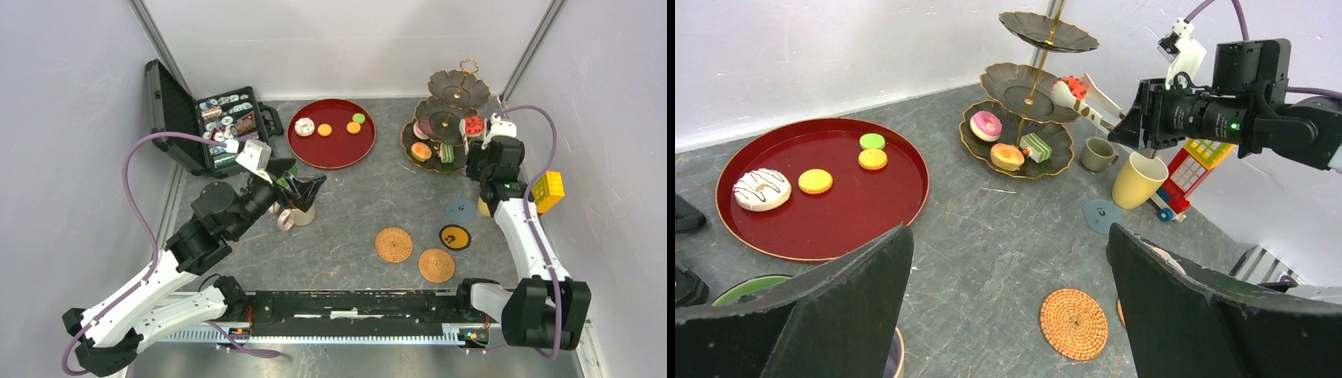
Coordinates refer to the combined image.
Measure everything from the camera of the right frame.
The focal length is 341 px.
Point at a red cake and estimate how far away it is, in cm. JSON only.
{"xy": [1072, 85], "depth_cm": 61.3}
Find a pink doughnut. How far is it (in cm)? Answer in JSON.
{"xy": [985, 124], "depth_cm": 69.6}
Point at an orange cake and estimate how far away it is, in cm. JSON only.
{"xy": [1006, 155], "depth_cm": 64.6}
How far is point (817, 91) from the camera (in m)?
0.639
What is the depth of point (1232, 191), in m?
0.733
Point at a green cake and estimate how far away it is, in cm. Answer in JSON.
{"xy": [1036, 145], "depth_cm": 70.9}
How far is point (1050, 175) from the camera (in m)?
0.712
